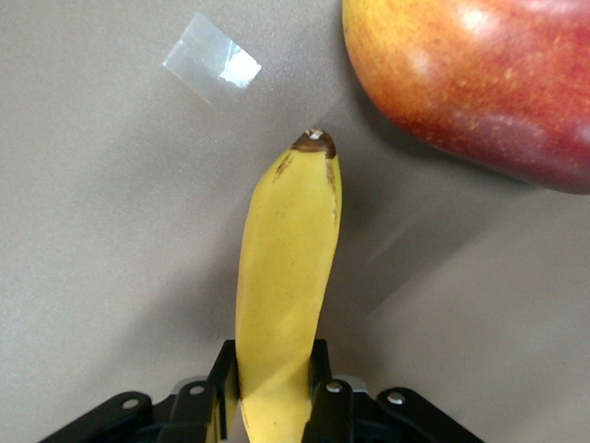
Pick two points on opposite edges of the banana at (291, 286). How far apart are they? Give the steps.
Real size ≈ 3.2 cm
Edge pixels: (238, 278), (323, 292)
Size in the image = √((323 − 238)² + (292 − 278)²) = 86 px
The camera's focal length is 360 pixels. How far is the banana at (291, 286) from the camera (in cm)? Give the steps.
Distance = focal length × real size / size in the image = 360 × 3.2 / 86 = 13.4 cm
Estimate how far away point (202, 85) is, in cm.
13.4
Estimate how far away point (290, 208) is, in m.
0.120
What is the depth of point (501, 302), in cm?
17.6
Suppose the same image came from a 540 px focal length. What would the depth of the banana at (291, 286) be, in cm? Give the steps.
Distance = focal length × real size / size in the image = 540 × 3.2 / 86 = 20.1 cm
